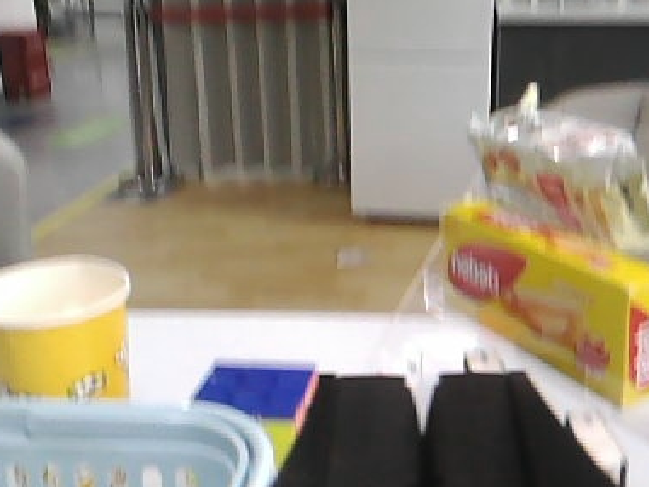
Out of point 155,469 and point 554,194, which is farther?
point 554,194

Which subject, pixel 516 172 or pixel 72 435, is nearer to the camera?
pixel 72 435

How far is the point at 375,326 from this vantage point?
97.9cm

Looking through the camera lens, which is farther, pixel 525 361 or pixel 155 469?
pixel 525 361

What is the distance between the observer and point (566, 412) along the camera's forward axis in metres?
0.571

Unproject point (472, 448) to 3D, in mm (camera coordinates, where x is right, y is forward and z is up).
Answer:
(17, 97, -24)

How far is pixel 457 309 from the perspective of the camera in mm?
661

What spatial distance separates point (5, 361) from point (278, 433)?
8.02 inches

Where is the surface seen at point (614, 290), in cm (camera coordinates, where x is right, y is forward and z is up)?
(17.7, 50.1, -2.9)

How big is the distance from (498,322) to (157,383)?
16.13 inches

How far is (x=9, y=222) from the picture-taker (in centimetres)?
183.0

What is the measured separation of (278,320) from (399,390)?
907 mm

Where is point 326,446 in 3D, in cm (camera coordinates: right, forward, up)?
(0.0, 9.7, -2.3)

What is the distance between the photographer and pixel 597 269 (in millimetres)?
517

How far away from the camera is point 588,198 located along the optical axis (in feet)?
1.807

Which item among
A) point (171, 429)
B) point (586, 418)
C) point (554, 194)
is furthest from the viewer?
point (554, 194)

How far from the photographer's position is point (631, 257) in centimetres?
54.2

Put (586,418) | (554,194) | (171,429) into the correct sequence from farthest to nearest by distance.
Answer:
(554,194) → (586,418) → (171,429)

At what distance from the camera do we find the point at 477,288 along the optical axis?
630 millimetres

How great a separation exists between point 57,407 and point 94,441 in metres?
0.029

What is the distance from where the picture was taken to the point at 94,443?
48.2cm

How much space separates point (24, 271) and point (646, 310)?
0.485 m

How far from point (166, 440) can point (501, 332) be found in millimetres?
261
